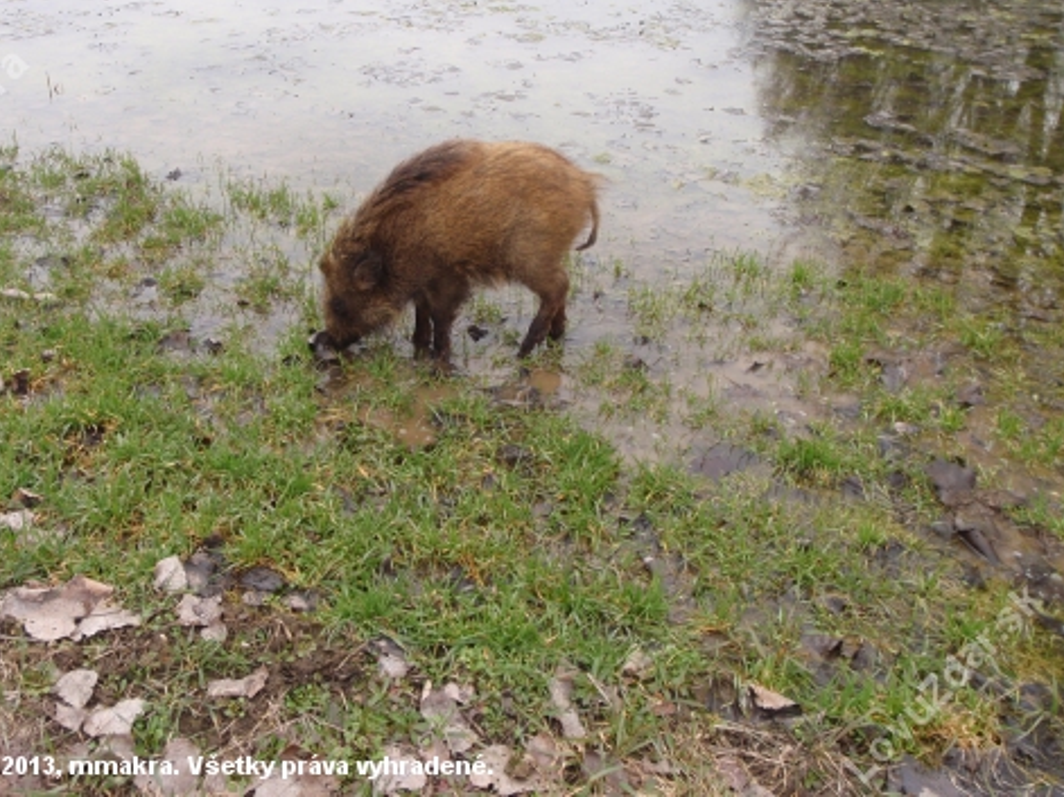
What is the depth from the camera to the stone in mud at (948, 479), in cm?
366.8
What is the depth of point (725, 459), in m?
3.83
